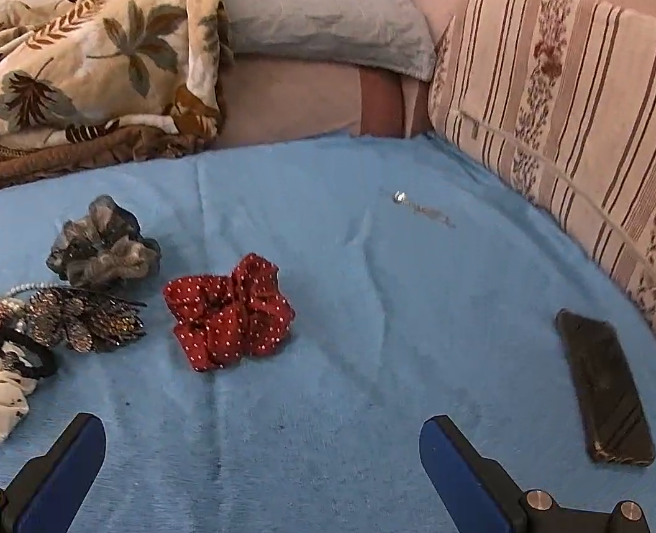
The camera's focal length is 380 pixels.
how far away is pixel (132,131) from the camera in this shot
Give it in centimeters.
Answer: Estimated at 50.6 cm.
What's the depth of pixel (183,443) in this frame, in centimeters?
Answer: Around 19.4 cm.
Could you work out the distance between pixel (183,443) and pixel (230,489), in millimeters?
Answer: About 41 mm apart.
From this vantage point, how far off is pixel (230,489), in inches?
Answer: About 6.9 in.
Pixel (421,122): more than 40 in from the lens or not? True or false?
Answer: False.
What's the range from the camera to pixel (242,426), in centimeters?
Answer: Roughly 21.1 cm.
